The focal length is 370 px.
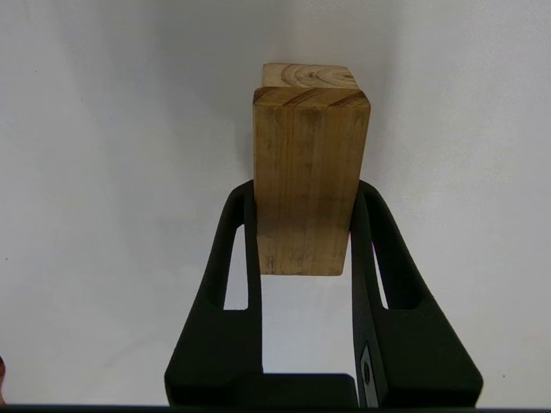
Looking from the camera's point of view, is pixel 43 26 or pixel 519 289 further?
pixel 519 289

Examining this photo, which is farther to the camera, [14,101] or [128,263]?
[128,263]

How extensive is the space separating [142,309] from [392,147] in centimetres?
17.5

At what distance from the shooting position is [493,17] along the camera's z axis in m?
0.14

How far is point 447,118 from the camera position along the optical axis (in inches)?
6.68

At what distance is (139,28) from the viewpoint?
0.14 metres

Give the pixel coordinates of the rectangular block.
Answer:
(310, 178)

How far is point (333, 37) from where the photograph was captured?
0.479 feet

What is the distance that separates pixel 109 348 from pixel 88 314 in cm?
3.4

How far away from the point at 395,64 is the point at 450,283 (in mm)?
139

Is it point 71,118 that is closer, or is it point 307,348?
point 71,118

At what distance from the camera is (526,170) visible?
184 millimetres

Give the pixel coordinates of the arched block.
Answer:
(310, 75)

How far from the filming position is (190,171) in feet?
0.59

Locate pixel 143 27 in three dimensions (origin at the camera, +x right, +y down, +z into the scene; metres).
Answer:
(-0.052, -0.070, 0.143)

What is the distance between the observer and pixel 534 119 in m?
0.17

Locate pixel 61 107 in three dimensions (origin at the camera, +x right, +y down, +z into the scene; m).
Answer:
(-0.094, -0.043, 0.159)

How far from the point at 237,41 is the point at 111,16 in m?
0.05

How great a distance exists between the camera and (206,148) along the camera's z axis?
0.566ft
